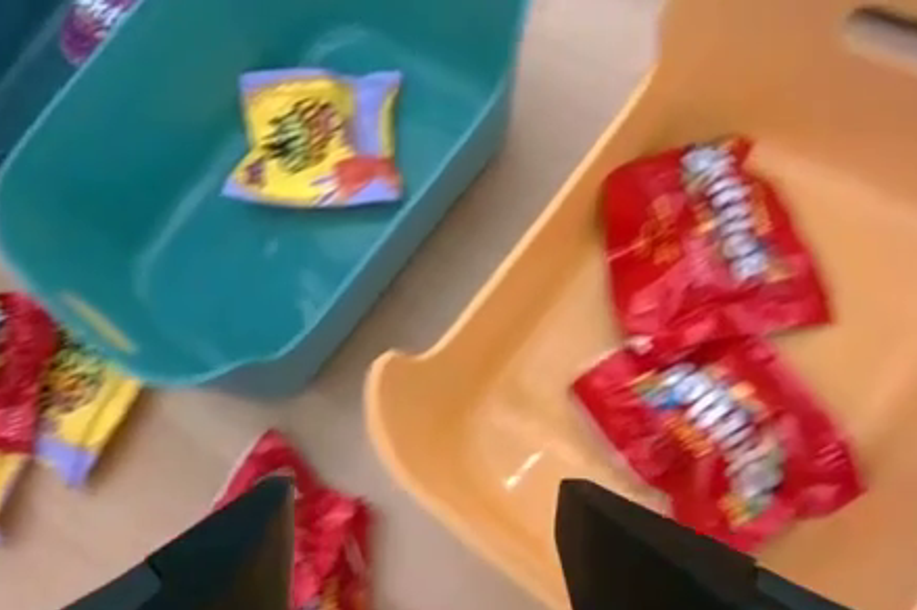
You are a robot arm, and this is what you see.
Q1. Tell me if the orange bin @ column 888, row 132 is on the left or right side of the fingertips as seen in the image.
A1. Right.

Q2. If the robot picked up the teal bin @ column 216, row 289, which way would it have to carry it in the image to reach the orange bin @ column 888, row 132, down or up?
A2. Up.

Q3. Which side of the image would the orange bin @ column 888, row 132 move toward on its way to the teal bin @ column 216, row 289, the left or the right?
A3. Left.

